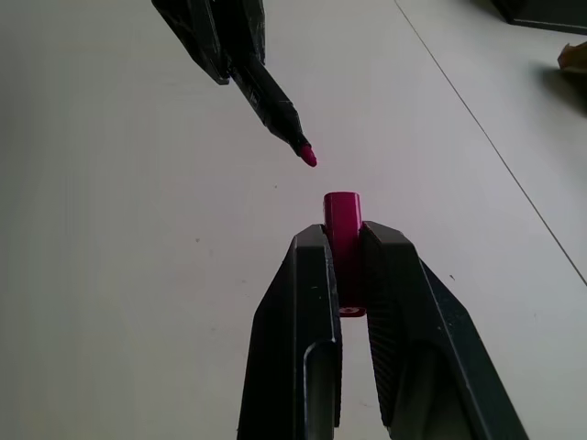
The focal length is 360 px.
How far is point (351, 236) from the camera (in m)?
0.094
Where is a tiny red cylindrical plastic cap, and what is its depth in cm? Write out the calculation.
Location: (342, 220)
Endpoints: (342, 191), (349, 316)
Size in pixels = √((349 − 342)² + (316 − 191)²) = 125 px
Actual size ≈ 3.4 cm
Depth = focal length × actual size ÷ size in pixels = 360 × 3.4 ÷ 125 = 9.8 cm
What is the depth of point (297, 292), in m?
0.067
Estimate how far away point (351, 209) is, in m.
0.098
